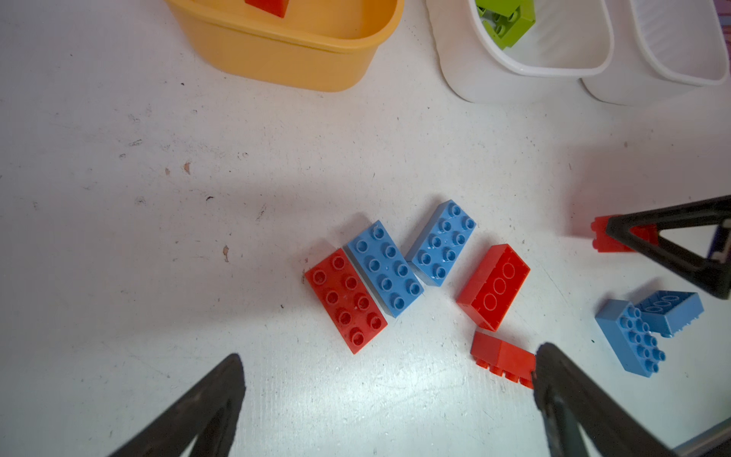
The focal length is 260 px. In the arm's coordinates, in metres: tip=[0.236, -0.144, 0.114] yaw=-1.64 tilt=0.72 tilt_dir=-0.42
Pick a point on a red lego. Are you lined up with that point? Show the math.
Red lego: pixel (341, 291)
Spot straight below the gripper: (324, 325)
Gap right in the picture ≈ 0.008 m
Gap up in the picture ≈ 0.024 m
Picture right, in the arm's axes = (cos(yaw), sin(yaw)) = (cos(-1.64), sin(-1.64)) = (-0.069, -0.998)
Picture up, in the arm's axes = (-sin(yaw), cos(yaw)) = (0.998, -0.069)
Move = gap right × picture right + gap up × picture up = 0.008 × (-0.069, -0.998) + 0.024 × (0.998, -0.069) = (0.023, -0.010) m
Target = tip + move = (0.236, -0.144) + (0.023, -0.010) = (0.259, -0.154) m
Distance to move = √(0.023² + (-0.010)²) = 0.025 m
Lined up (within 0.02 m)? 0.025 ≥ 0.02, so no
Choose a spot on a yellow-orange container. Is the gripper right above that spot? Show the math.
Yellow-orange container: pixel (313, 50)
Spot straight below the gripper: (324, 325)
Gap right in the picture ≈ -0.020 m
Gap up in the picture ≈ 0.165 m
Picture right, in the arm's axes = (cos(yaw), sin(yaw)) = (cos(-1.64), sin(-1.64)) = (-0.069, -0.998)
Picture up, in the arm's axes = (-sin(yaw), cos(yaw)) = (0.998, -0.069)
Move = gap right × picture right + gap up × picture up = -0.020 × (-0.069, -0.998) + 0.165 × (0.998, -0.069) = (0.166, 0.009) m
Target = tip + move = (0.236, -0.144) + (0.166, 0.009) = (0.402, -0.135) m
Distance to move = √(0.166² + 0.009²) = 0.166 m
Lined up (within 0.02 m)? 0.166 ≥ 0.02, so no
